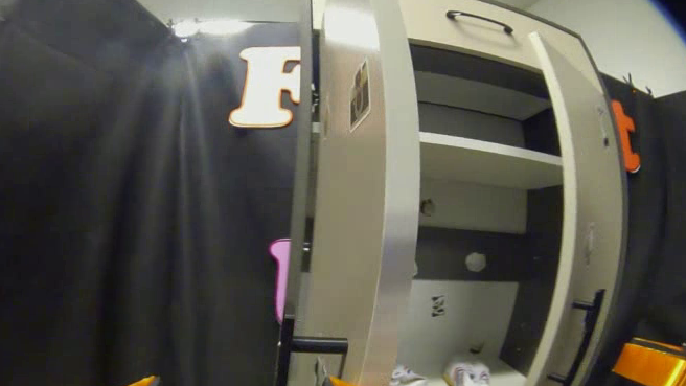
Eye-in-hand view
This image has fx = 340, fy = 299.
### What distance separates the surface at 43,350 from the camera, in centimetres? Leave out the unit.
33.3

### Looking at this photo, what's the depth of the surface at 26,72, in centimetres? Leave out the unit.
35.6

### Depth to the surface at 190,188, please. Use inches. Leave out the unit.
31.3

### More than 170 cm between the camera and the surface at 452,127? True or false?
False

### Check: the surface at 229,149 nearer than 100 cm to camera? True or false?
True

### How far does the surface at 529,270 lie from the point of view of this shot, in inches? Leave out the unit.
24.3

